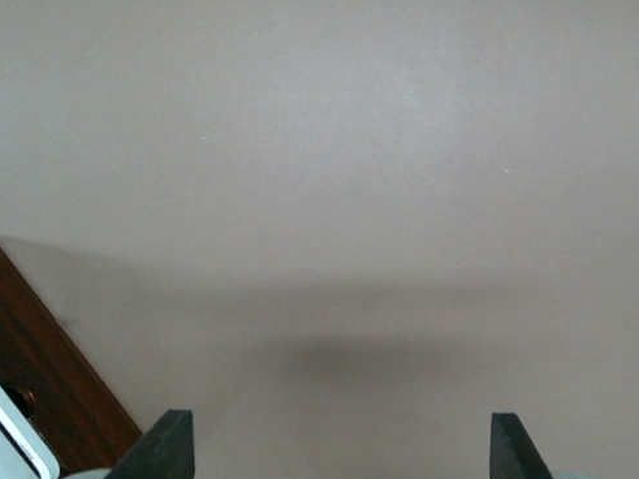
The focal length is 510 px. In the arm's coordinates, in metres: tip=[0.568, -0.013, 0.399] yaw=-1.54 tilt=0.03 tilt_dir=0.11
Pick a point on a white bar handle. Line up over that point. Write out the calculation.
White bar handle: pixel (1, 436)
Where the gripper would land: (363, 232)
Gap right in the image ≈ -0.300 m
Gap up in the image ≈ -0.148 m
Image right, in the arm's axes = (cos(yaw), sin(yaw)) = (cos(-1.54), sin(-1.54)) = (0.031, -1.000)
Image up, in the arm's axes = (-sin(yaw), cos(yaw)) = (1.000, 0.031)
Move = gap right × image right + gap up × image up = -0.300 × (0.031, -1.000) + (-0.148) × (1.000, 0.031) = (-0.157, 0.295) m
Target = tip + move = (0.568, -0.013) + (-0.157, 0.295) = (0.411, 0.282) m
Length of the move = √((-0.157)² + 0.295²) = 0.334 m
Lined up before the move (within 0.02 m)? 0.334 ≥ 0.02, so no
